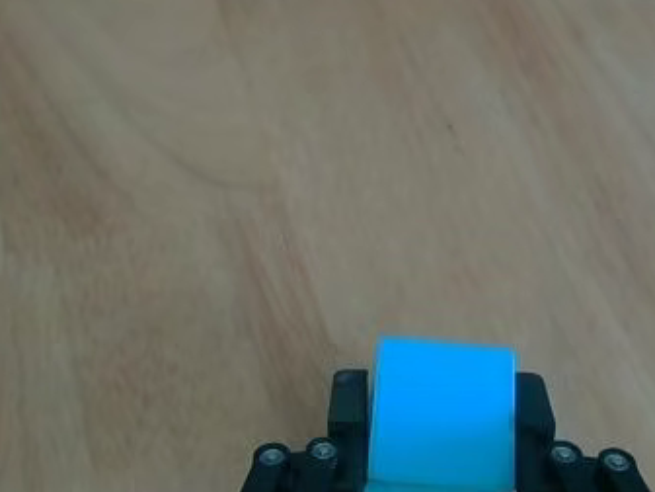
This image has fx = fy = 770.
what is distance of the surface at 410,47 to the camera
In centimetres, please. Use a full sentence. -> The distance between the lens and the surface at 410,47 is 24.7 centimetres.
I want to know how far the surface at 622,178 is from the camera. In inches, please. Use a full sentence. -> From the lens, the surface at 622,178 is about 8.9 inches away.
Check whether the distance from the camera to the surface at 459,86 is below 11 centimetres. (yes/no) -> No.
